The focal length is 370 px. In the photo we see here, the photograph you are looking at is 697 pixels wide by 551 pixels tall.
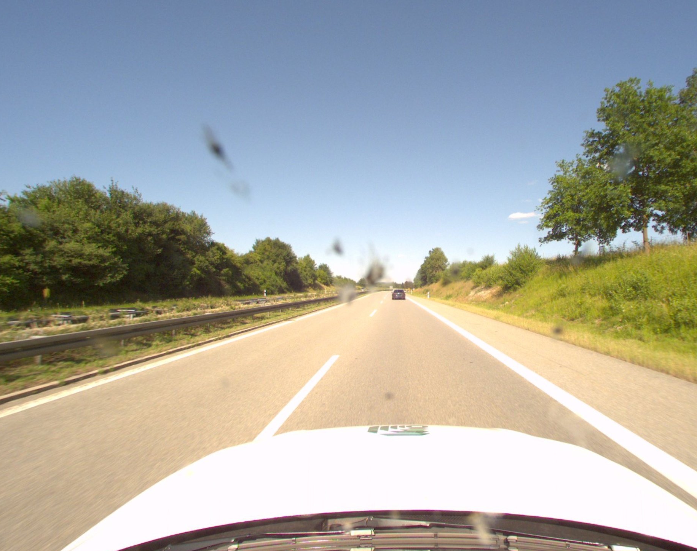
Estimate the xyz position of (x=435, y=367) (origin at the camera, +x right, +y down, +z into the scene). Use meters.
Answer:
(1.67, 1.73, 6.79)

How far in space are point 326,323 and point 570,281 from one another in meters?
16.5

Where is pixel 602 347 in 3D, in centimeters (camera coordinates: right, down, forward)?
(587, 163, 781)

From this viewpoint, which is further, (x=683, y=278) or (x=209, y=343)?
(x=683, y=278)

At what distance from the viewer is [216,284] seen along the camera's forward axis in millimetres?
50275

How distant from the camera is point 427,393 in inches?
204

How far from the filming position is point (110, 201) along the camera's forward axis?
35.0 metres

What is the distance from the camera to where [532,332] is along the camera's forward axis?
1139 centimetres

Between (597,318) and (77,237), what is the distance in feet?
110

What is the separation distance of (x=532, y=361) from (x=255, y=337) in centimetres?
838

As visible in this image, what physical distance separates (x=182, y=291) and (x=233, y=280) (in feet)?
40.0

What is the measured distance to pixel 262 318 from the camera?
1784cm

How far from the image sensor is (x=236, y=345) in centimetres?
1072

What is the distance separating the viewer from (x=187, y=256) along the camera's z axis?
143 ft

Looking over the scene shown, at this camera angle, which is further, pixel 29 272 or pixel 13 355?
pixel 29 272

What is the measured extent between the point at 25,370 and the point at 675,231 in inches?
1398

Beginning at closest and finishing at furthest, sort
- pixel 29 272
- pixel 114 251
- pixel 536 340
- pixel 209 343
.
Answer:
1. pixel 536 340
2. pixel 209 343
3. pixel 29 272
4. pixel 114 251

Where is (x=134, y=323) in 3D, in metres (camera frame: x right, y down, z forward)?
(-5.10, 1.17, 9.65)

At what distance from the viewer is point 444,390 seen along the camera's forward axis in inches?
205

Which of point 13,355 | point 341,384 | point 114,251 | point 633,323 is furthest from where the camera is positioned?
point 114,251

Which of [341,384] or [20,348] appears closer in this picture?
[341,384]

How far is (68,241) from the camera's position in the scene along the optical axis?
28.7 m

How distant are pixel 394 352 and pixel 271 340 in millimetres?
4350
